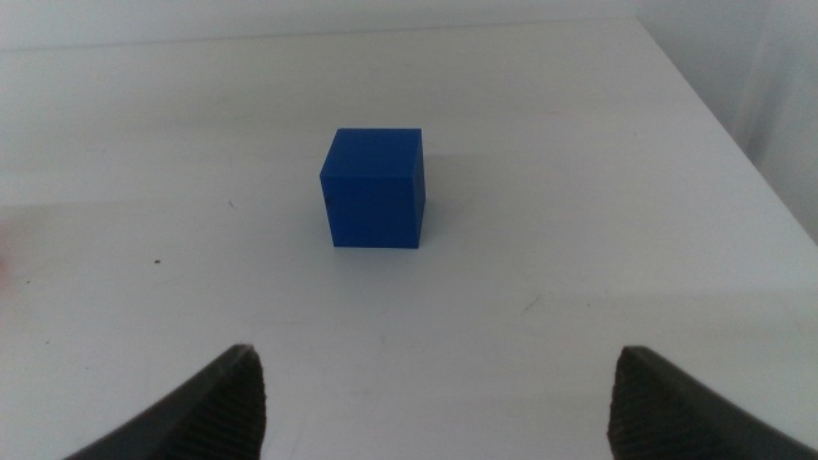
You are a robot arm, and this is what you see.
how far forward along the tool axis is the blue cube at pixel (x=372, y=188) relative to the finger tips Around 200 mm to go.
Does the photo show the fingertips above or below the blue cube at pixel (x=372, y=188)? In the photo, the fingertips are below the blue cube at pixel (x=372, y=188).
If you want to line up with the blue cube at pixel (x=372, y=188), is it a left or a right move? Left, that's it.
